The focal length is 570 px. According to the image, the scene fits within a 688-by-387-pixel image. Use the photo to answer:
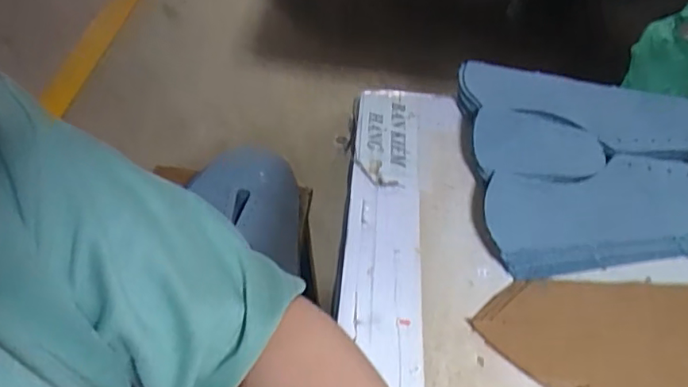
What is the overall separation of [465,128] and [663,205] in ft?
0.553

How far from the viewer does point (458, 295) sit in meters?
0.409

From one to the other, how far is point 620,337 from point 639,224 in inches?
3.82

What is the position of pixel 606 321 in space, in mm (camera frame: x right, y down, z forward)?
(175, 85, 382)

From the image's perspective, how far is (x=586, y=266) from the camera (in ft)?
1.394

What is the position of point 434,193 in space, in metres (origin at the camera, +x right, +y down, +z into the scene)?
(0.074, 0.000, 0.470)

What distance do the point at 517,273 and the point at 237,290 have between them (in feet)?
0.719

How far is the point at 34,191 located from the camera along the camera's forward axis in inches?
7.83

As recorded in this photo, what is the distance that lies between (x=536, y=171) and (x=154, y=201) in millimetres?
313

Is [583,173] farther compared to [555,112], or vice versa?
[555,112]

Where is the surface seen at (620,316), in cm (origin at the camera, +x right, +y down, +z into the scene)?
(18.5, 8.2, 38.5)

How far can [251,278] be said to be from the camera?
294 mm

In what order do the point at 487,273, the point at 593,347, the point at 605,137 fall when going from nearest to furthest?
the point at 593,347 → the point at 487,273 → the point at 605,137

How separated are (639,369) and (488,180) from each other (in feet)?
0.558

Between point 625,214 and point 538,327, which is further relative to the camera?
point 625,214

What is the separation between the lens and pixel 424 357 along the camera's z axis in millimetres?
369

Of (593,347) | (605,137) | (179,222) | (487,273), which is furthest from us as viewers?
(605,137)

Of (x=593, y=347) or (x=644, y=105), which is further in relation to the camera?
(x=644, y=105)

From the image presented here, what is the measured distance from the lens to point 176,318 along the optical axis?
0.262m

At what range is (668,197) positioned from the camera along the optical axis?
1.480ft

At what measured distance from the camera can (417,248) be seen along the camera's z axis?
0.432 meters

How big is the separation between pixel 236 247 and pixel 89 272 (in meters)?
0.084

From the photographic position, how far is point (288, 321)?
30.6cm
